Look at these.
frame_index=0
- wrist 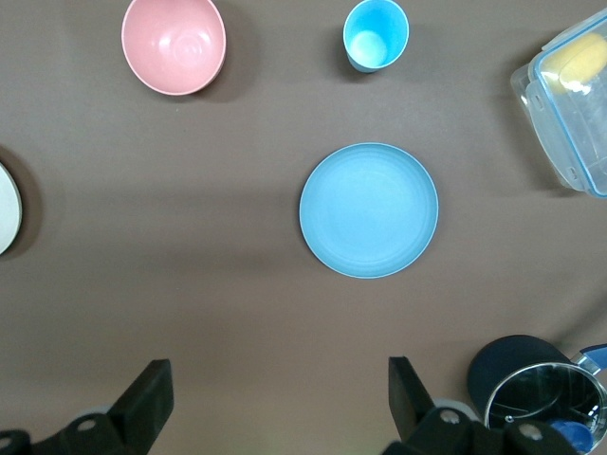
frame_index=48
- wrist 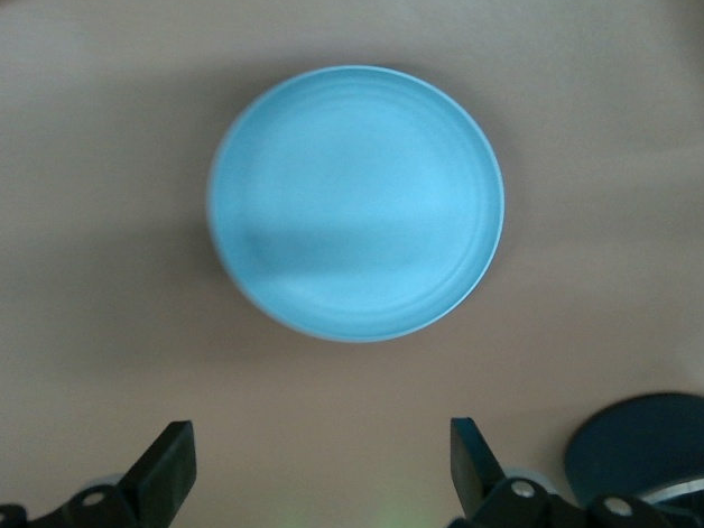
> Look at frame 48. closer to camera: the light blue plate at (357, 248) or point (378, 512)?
light blue plate at (357, 248)
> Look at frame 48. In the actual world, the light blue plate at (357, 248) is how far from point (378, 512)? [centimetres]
32.4
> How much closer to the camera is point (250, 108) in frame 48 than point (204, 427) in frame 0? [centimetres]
36.1
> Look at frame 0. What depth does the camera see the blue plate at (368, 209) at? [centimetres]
55.3
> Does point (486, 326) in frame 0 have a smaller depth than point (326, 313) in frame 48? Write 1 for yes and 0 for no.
0
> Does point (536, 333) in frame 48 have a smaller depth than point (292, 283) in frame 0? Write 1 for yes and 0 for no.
1
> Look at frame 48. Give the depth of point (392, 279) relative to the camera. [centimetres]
33.8
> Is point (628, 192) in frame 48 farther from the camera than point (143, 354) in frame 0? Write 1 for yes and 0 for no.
0
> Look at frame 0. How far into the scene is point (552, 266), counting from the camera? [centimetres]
55.9
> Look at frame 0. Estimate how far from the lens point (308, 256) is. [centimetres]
57.7
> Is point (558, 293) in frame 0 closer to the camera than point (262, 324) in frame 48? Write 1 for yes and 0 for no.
0
